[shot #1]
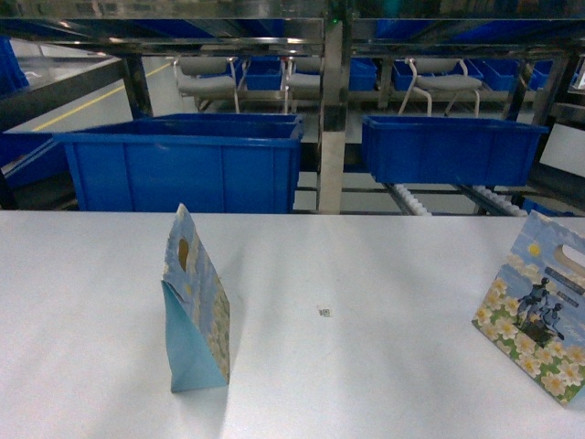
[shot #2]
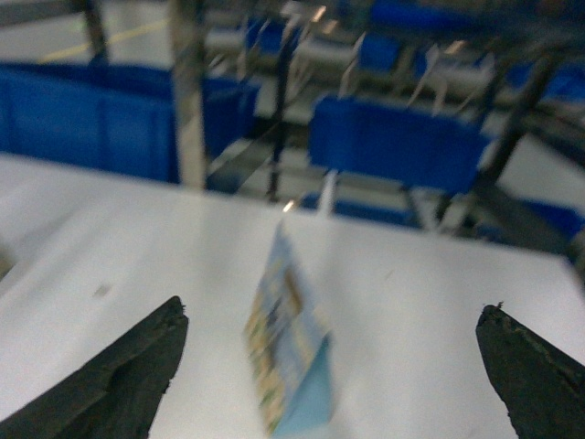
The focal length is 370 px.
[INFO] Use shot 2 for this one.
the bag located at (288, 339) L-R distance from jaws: 2.0 centimeters to the left
